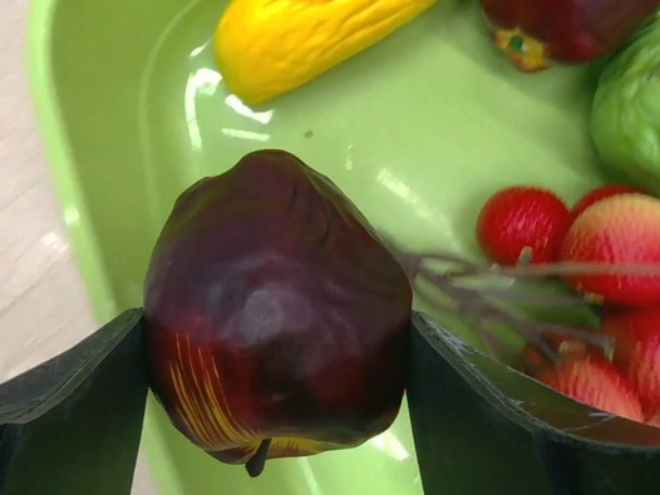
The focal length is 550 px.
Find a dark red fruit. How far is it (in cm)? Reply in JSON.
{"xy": [277, 288], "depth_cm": 11.4}
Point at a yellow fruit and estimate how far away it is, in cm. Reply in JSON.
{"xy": [348, 0], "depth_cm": 20.1}
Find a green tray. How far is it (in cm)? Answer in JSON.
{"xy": [83, 113], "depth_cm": 19.1}
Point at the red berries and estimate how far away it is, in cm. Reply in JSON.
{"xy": [649, 288], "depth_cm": 18.5}
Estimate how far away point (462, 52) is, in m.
0.24
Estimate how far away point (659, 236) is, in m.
0.18
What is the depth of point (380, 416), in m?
0.12
